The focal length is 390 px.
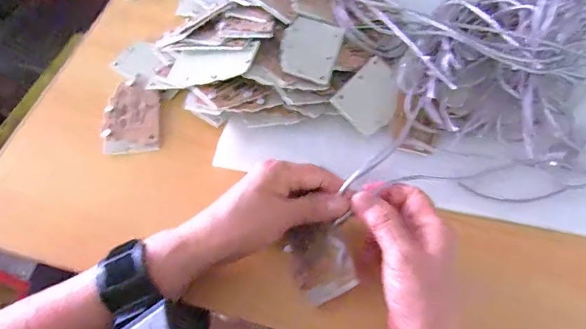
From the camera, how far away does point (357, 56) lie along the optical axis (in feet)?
1.339

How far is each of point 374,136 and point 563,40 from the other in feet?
0.779

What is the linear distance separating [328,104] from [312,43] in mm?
67

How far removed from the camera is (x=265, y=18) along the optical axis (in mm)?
409

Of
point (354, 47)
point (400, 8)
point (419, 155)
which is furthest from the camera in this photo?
point (400, 8)

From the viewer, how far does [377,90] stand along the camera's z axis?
39.2 centimetres

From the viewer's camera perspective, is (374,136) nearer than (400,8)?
Yes

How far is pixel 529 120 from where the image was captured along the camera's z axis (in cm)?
38.7

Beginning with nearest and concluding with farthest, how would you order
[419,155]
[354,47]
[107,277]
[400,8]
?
1. [107,277]
2. [419,155]
3. [354,47]
4. [400,8]

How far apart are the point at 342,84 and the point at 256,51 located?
90mm

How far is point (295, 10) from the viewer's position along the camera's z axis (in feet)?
1.375

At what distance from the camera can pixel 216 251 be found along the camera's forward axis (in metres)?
0.289

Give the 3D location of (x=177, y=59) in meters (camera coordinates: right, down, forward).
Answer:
(-0.118, -0.107, 0.404)

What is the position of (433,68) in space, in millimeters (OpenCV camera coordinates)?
(142, -97, 395)

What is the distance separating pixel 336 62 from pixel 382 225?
7.42 inches

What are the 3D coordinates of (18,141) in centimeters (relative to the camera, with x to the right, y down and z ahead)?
(-26.1, -2.2, 38.1)

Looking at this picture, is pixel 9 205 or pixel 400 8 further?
pixel 400 8

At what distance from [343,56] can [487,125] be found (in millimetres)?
159

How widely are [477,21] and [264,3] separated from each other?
0.239 metres

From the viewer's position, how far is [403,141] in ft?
1.232

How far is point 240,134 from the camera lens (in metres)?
0.378

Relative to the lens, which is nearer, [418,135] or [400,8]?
[418,135]

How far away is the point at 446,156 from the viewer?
0.375 metres
